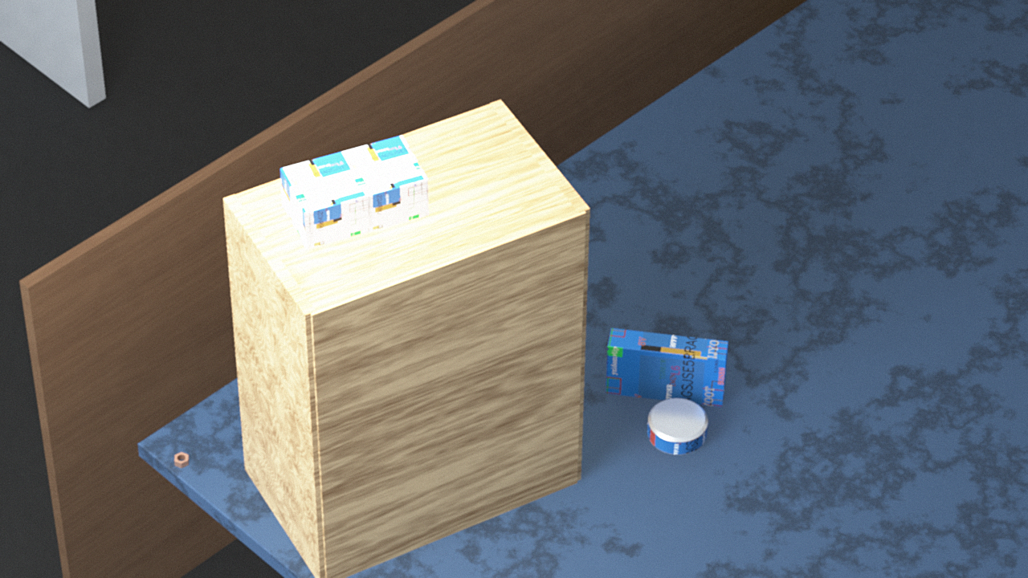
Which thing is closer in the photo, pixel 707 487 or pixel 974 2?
pixel 707 487

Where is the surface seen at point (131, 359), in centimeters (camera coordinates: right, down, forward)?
(-57.6, 10.6, 468.8)

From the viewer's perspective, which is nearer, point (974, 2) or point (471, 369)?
point (471, 369)

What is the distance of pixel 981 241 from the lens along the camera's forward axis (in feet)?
15.56

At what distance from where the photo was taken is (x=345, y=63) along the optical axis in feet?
19.73

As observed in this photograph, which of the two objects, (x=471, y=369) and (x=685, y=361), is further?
(x=685, y=361)

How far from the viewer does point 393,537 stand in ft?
13.97

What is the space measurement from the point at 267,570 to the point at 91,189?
38.87 inches

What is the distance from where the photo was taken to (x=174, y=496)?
4963 millimetres

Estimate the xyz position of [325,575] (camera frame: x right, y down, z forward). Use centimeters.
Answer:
(-25.6, 39.1, 424.4)

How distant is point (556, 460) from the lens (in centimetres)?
433.1

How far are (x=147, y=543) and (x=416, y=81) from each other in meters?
0.86

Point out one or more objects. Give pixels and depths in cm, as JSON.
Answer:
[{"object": "nut", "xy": [181, 462], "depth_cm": 439.8}, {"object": "can", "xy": [677, 426], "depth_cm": 442.0}]

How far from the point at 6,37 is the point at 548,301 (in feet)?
7.35

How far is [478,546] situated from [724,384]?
44.4 cm

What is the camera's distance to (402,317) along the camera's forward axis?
13.037ft

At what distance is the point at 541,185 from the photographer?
159.67 inches

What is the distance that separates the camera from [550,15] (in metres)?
5.02
